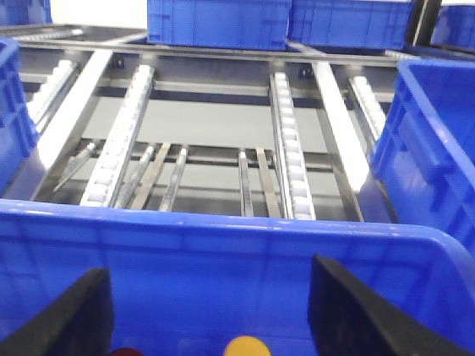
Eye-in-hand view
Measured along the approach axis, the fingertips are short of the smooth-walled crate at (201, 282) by 218 mm.
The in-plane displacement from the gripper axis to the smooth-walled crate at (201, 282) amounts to 5 mm left and 145 mm down.
